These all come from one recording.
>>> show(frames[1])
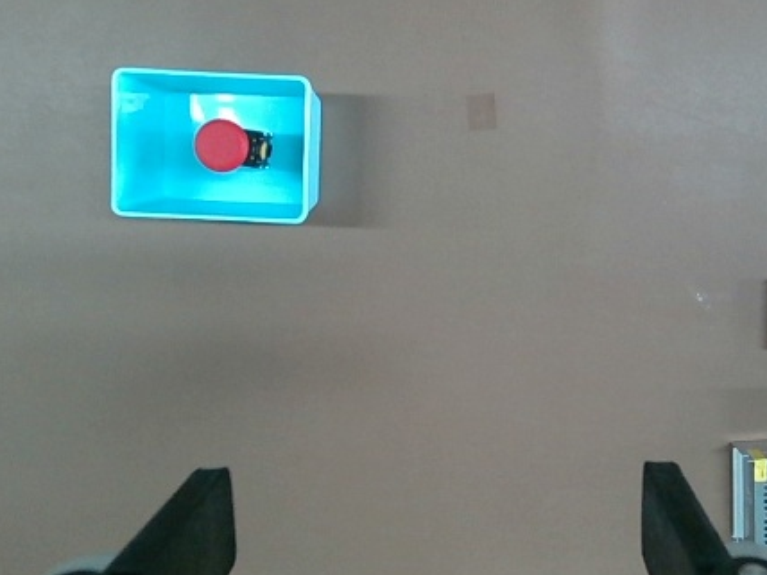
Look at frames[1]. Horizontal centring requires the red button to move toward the right.
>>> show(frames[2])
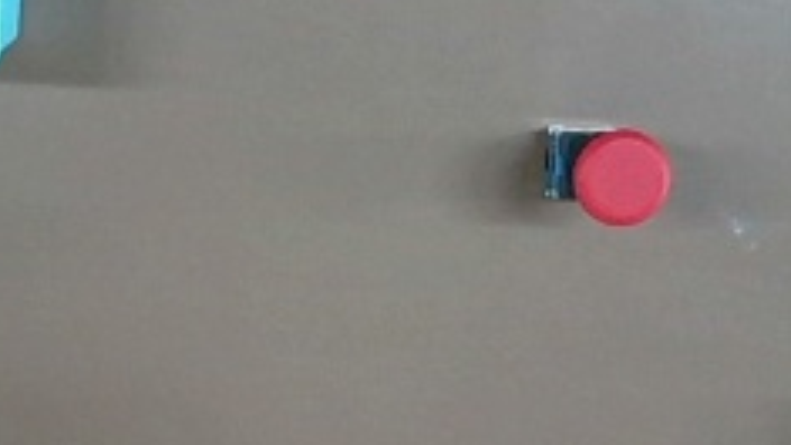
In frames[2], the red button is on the right.
